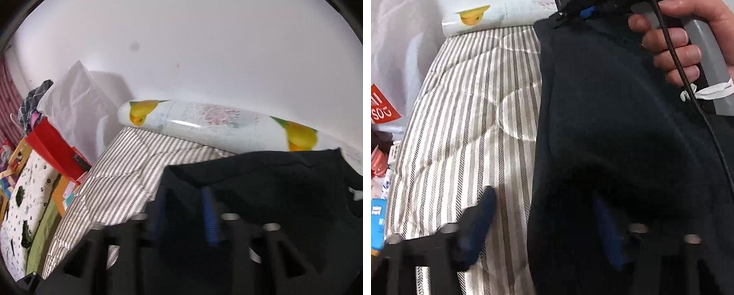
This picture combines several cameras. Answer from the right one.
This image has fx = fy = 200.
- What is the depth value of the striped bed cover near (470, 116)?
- 16.6 centimeters
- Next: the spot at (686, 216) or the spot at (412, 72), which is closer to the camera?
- the spot at (686, 216)
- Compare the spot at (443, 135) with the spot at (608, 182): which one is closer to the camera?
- the spot at (608, 182)
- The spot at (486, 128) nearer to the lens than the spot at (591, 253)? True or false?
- false
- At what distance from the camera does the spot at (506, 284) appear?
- 9.3 centimeters
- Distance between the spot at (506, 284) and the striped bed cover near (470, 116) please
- 14.0 centimeters
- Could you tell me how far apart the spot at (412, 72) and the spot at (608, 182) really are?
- 34.5 centimeters
